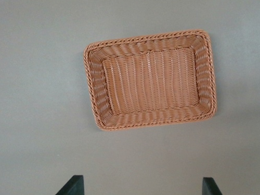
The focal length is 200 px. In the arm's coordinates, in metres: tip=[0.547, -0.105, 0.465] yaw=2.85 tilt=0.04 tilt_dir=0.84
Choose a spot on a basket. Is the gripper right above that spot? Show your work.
Basket: at (92, 91)
Going straight down, the gripper lands at: (155, 113)
Gap right in the picture: about -0.173 m
Gap up in the picture: about 0.071 m
Picture right, in the arm's axes = (cos(yaw), sin(yaw)) = (cos(2.85), sin(2.85)) = (-0.958, 0.287)
Picture up, in the arm's axes = (-sin(yaw), cos(yaw)) = (-0.287, -0.958)
Move = gap right * picture right + gap up * picture up = -0.173 * (-0.958, 0.287) + 0.071 * (-0.287, -0.958) = (0.145, -0.118) m
Target = tip + move = (0.547, -0.105) + (0.145, -0.118) = (0.692, -0.223) m
Distance to move = sqrt(0.145^2 + (-0.118)^2) = 0.187 m
Lined up (within 0.02 m)? 0.187 >= 0.02, so no
